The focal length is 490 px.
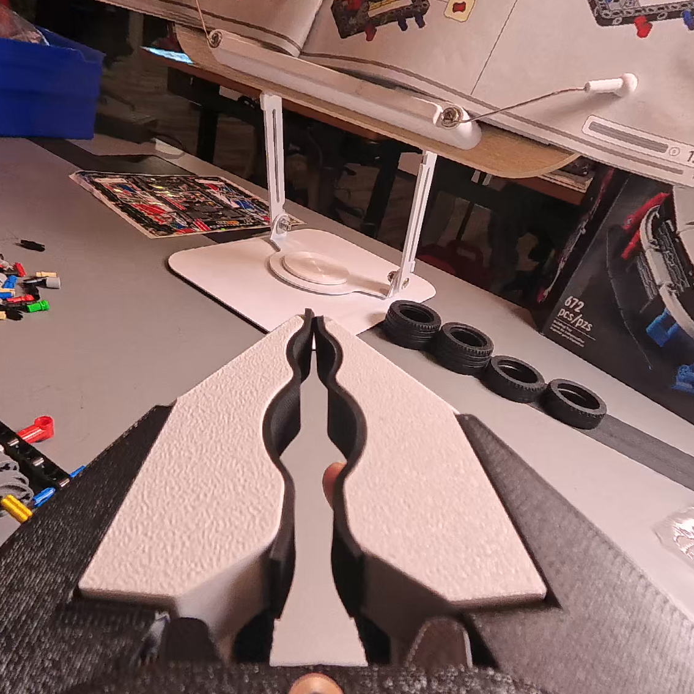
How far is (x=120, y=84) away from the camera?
4.176 m

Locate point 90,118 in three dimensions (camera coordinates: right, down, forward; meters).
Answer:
(-0.332, -0.293, 0.629)

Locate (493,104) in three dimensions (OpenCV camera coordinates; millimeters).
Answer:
(83, -137, 292)

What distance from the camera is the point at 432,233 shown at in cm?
220.6

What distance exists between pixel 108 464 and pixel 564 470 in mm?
294

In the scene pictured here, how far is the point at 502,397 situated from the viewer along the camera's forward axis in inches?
14.43

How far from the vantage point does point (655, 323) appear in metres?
0.419

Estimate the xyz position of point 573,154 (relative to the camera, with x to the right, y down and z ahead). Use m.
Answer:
(0.127, -0.108, 0.291)

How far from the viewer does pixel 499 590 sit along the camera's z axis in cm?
6.5

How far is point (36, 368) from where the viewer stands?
0.257 metres

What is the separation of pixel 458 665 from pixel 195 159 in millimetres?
740

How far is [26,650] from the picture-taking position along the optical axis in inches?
2.14

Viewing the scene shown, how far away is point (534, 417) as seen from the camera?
1.167 feet

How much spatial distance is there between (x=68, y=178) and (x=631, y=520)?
0.575 meters

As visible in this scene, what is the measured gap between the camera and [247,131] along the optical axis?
325.0cm
